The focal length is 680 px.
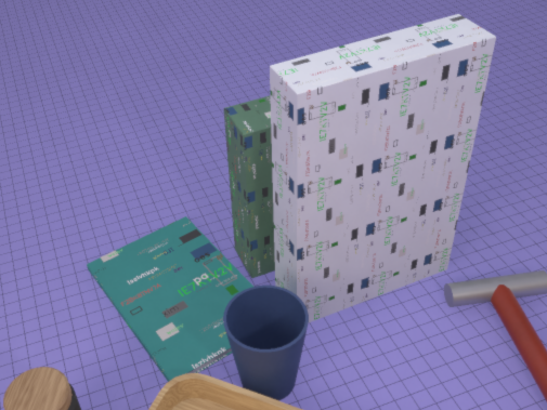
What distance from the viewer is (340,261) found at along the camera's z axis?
71.8 centimetres

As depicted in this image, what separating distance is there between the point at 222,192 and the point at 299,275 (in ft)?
0.879

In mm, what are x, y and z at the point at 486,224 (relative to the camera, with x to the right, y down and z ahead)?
(267, 24, 877)

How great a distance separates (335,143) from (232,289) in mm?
255

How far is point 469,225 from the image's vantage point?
2.873ft

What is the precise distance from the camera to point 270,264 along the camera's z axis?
0.810 m

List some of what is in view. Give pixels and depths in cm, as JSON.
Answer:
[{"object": "hammer", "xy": [532, 348], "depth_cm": 70.4}, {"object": "book", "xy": [172, 295], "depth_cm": 78.0}, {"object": "box", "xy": [374, 159], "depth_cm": 64.6}]

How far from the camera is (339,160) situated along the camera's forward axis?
2.055 feet

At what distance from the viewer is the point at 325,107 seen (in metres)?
0.580

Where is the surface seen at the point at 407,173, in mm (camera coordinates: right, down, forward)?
(132, -31, 680)

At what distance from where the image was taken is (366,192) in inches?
26.37

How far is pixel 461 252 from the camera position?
84.0cm

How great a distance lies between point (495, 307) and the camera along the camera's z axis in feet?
2.489

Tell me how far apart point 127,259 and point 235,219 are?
14.6cm
